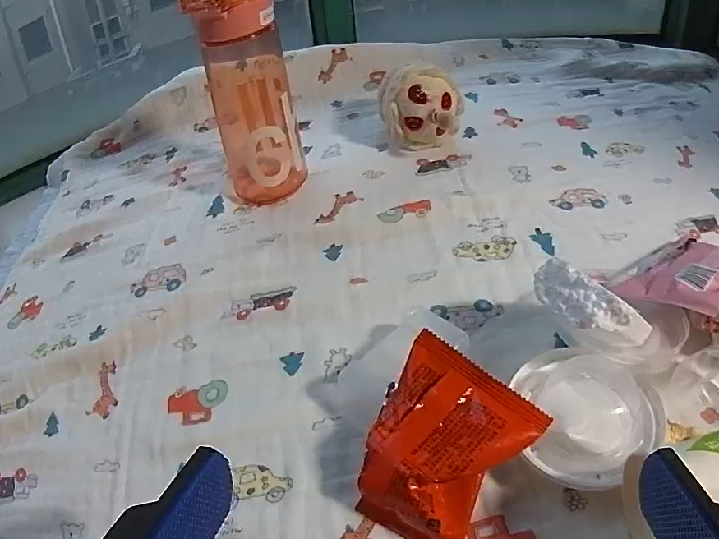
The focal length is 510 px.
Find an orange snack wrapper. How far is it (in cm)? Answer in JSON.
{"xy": [445, 440], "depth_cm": 24.4}
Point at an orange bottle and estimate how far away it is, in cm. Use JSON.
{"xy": [247, 82], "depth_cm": 36.1}
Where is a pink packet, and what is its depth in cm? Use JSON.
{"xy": [694, 276], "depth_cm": 30.1}
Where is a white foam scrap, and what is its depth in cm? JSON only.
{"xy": [585, 296], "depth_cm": 25.9}
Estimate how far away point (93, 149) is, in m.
0.525
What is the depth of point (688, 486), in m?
0.091
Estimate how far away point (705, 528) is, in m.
0.078
